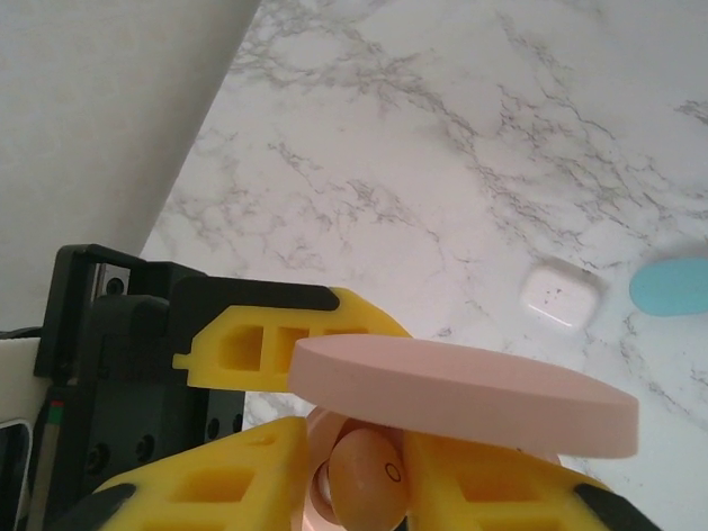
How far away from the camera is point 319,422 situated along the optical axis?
0.10 meters

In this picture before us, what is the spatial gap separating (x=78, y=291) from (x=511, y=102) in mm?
423

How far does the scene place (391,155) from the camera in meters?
0.48

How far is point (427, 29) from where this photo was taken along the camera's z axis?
492mm

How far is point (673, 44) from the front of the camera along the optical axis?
0.37 meters

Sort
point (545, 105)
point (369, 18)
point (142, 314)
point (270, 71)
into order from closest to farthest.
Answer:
1. point (142, 314)
2. point (545, 105)
3. point (369, 18)
4. point (270, 71)

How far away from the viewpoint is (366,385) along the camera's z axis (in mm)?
64

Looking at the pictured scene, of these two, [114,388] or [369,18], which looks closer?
[114,388]

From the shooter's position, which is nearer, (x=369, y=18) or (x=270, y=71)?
(x=369, y=18)

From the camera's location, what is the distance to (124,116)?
615mm

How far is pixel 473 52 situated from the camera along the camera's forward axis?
460 millimetres

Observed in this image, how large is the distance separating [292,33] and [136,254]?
1.385ft

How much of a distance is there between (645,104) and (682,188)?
0.08 meters

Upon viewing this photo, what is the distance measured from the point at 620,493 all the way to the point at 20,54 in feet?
2.41

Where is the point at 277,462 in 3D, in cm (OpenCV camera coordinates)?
(-1.2, 3.1, 7.0)

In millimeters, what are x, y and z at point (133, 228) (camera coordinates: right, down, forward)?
(-350, -58, 696)

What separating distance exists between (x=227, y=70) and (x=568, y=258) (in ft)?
1.75

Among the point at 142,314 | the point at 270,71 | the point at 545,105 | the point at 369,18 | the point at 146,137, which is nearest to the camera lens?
the point at 142,314

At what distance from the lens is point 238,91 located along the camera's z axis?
2.045 ft

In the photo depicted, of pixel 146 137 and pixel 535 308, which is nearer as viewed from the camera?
pixel 535 308

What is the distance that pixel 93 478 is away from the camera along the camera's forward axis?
103mm

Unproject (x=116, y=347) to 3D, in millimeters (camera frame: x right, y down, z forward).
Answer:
(-56, 19, 104)
